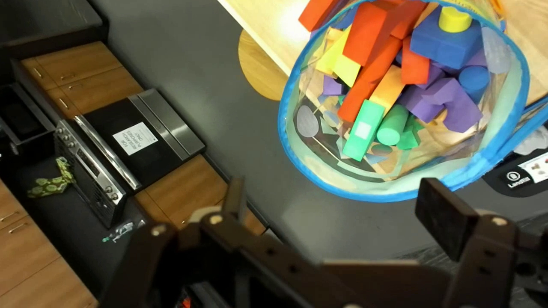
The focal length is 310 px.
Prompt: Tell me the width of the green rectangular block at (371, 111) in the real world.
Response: I'd put it at 41 mm.

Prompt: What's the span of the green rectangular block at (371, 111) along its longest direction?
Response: Looks like 105 mm.

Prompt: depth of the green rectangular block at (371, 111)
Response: It's about 531 mm away.

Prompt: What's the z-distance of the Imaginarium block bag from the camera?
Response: That's 553 mm.

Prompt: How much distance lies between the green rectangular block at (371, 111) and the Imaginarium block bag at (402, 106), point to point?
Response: approx 66 mm

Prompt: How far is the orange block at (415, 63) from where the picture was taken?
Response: Approximately 474 mm.

